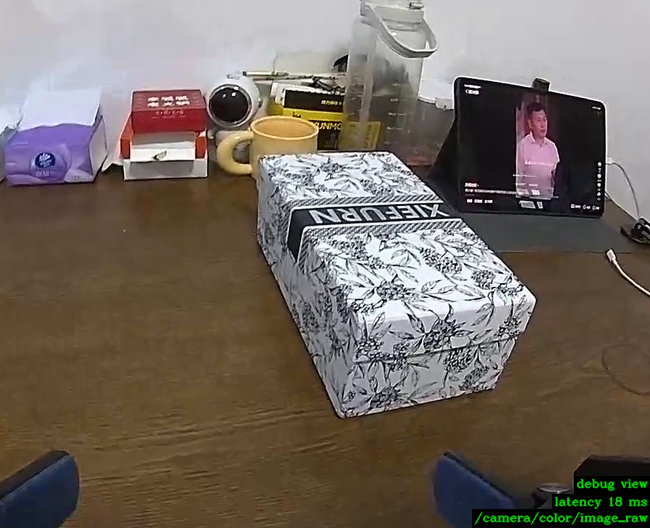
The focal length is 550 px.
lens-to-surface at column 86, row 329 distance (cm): 47.3
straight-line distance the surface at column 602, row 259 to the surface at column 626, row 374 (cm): 23.9
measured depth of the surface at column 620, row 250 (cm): 74.3
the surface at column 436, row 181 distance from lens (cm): 81.1
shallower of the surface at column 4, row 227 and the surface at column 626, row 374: surface at column 626, row 374
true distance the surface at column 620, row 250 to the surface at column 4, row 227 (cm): 84.8
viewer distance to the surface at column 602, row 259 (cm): 71.1
